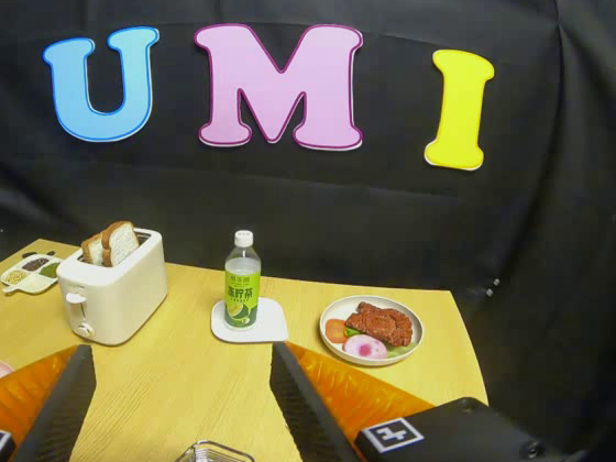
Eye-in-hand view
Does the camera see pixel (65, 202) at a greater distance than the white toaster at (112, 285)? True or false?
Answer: True.
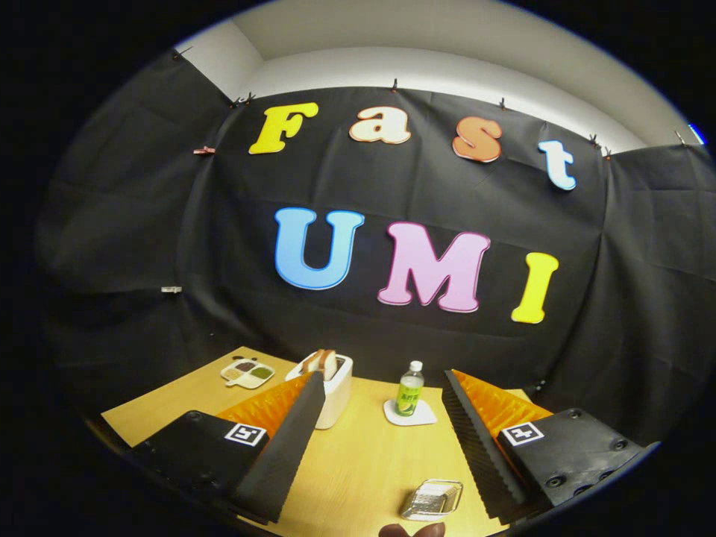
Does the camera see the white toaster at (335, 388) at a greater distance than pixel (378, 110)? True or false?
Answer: False.
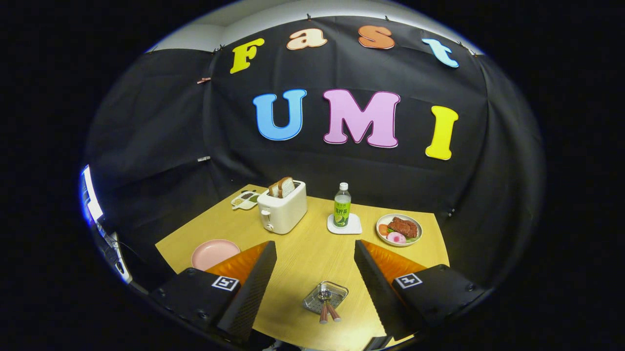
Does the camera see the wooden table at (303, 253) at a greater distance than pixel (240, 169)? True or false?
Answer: False.
